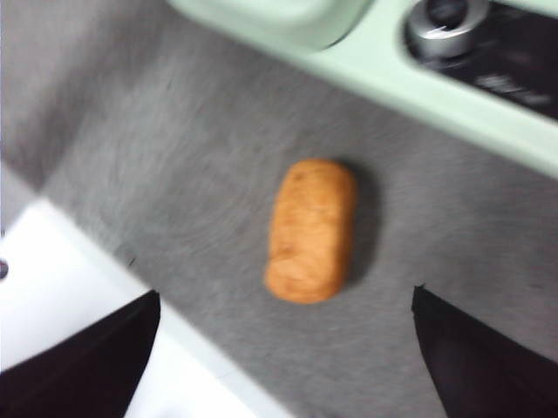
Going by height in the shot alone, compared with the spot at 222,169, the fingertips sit lower.
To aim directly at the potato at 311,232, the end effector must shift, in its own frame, down.
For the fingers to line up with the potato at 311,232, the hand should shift 1.4 cm to the right.
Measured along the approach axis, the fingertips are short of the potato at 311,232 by 10.3 cm.
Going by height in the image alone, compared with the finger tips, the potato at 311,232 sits higher.
